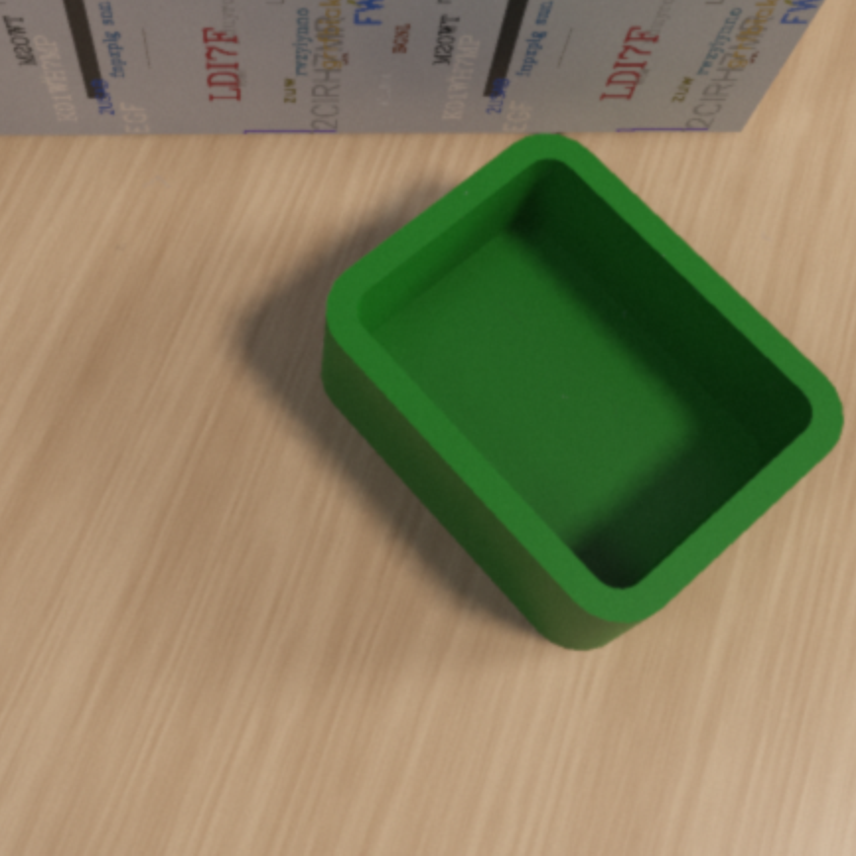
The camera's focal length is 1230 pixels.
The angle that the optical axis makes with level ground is 70°.
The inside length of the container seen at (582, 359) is 7.4 cm.
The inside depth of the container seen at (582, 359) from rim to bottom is 2.7 cm.
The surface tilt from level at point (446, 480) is 90°.
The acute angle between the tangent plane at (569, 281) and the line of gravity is 90°.
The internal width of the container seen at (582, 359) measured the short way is 5.5 cm.
